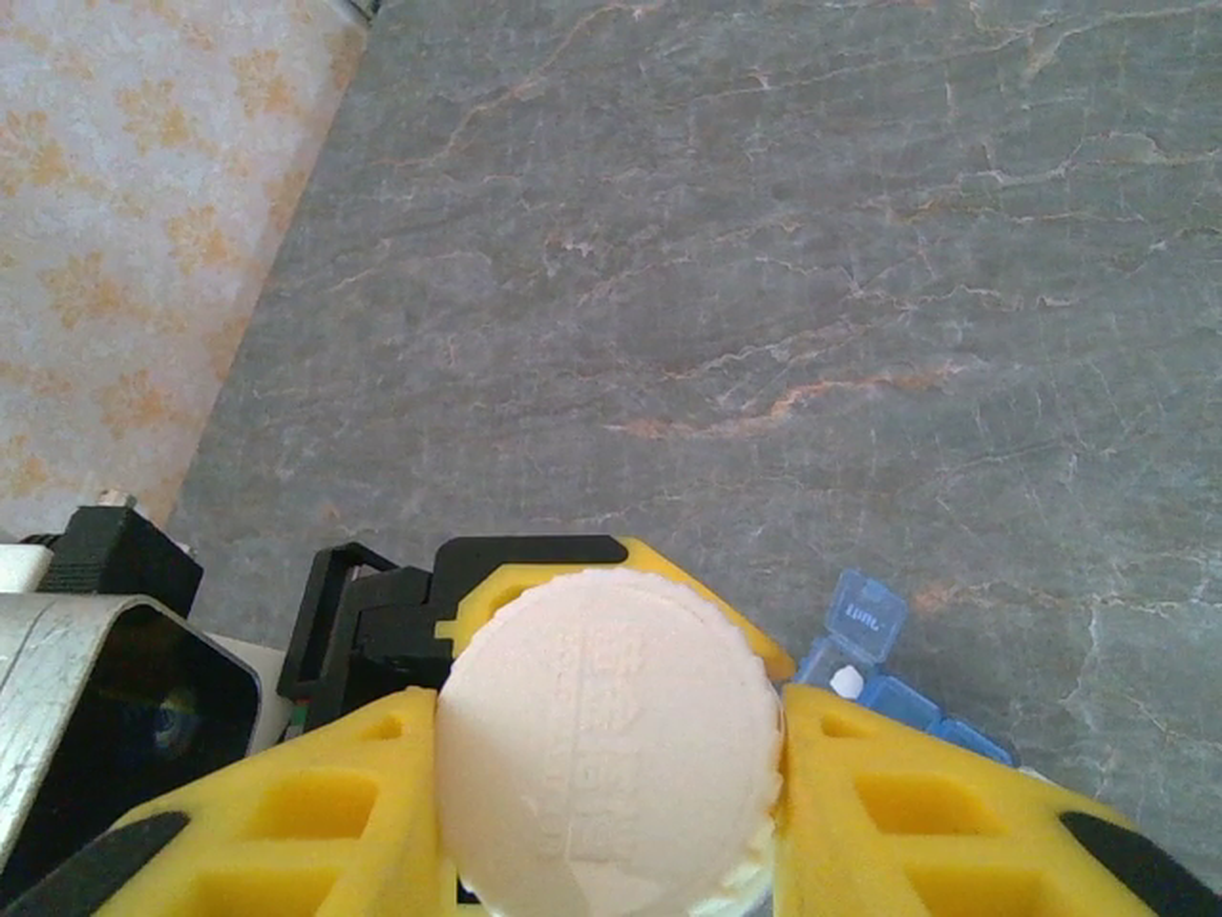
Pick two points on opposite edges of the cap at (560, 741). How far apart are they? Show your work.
True span: about 3.7 cm
Endpoints: (436, 741), (779, 741)
Apparent span = 779 - 436 = 343 px
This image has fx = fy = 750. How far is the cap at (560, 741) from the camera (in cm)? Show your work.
Distance = focal length * true span / apparent span = 750 * 3.7 / 343 = 8.1 cm
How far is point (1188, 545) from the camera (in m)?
0.281
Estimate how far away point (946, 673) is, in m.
0.310
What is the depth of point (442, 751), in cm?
8.0
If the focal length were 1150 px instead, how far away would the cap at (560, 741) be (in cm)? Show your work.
Distance = focal length * true span / apparent span = 1150 * 3.7 / 343 = 12.4 cm
